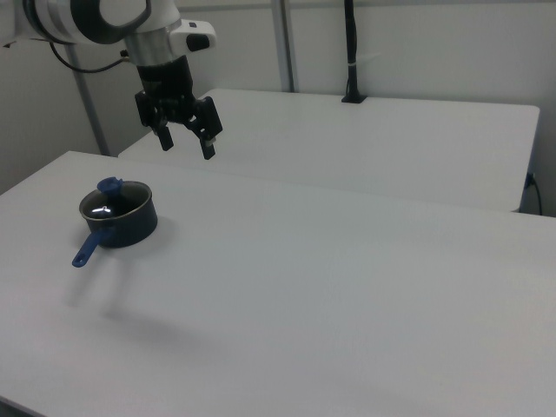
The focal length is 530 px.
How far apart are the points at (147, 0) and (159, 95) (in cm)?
14.4
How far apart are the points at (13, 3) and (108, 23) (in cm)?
13.5
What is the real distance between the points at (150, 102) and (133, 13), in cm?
20.4
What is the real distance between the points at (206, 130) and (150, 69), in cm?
12.0
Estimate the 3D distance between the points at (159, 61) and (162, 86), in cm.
4.0
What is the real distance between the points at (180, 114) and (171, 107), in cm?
2.2
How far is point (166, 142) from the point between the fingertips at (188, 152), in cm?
4.6
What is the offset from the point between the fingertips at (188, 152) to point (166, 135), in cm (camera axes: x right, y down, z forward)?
-4.0, -2.9, 0.9
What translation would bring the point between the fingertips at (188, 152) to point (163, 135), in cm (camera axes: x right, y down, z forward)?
-4.3, -3.0, 0.3
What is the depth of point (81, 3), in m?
0.623
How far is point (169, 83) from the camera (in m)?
0.777
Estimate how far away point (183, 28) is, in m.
0.750
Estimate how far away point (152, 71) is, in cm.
76.6
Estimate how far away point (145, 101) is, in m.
0.857
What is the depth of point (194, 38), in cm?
75.4
